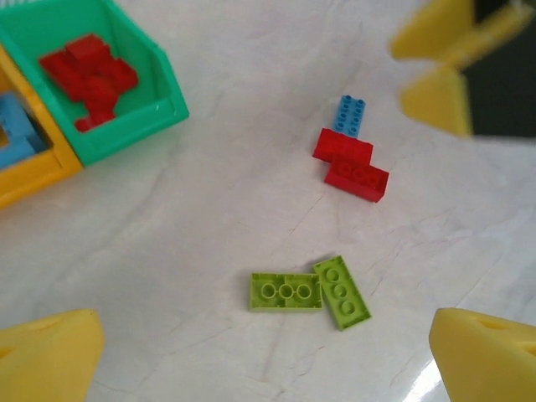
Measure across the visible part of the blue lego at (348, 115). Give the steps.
Physical span ≈ 3.0 cm
Edges: (337, 112), (361, 120)
Apparent span = √((361 - 337)² + (120 - 112)²) = 25 px
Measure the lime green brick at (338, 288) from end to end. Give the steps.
Physical span ≈ 6.2 cm
Edges: (325, 262), (355, 323)
Apparent span = √((355 - 325)² + (323 - 262)²) = 68 px
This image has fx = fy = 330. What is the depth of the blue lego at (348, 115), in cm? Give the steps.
Distance from the camera = focal length · physical span / apparent span = 330 · 3.0 / 25 = 39.6 cm
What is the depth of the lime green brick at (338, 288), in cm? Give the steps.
Distance from the camera = focal length · physical span / apparent span = 330 · 6.2 / 68 = 30.1 cm
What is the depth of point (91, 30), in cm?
38.8
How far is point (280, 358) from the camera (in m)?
0.283
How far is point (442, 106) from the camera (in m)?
0.157
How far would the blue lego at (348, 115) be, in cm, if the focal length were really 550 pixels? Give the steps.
Distance from the camera = focal length · physical span / apparent span = 550 · 3.0 / 25 = 66.0 cm
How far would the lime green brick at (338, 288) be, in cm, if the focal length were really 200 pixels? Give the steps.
Distance from the camera = focal length · physical span / apparent span = 200 · 6.2 / 68 = 18.2 cm
